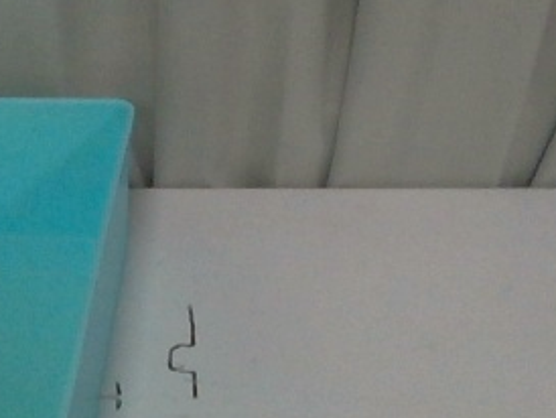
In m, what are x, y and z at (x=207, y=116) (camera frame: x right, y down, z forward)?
(-0.047, -0.062, 0.540)

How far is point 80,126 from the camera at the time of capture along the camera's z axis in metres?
0.466

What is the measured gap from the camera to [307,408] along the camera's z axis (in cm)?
42.6

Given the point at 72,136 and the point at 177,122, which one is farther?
the point at 177,122

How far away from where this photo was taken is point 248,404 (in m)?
0.425

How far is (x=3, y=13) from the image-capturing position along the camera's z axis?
472mm

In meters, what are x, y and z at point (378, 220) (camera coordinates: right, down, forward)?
(0.068, 0.007, 0.570)

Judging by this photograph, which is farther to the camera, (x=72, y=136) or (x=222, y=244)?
(x=222, y=244)

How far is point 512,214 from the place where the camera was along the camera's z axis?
58.4 cm

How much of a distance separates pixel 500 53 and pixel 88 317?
32.3 centimetres

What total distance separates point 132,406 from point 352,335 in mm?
133

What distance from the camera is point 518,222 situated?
1.893ft

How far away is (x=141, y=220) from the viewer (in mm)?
554

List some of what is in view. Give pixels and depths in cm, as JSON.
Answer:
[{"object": "white table", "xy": [463, 309], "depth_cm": 49.9}]

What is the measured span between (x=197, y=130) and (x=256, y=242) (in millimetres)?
85

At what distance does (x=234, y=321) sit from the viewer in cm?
47.6

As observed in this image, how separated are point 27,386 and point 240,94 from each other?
0.229 meters

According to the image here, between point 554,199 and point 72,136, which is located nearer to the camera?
point 72,136
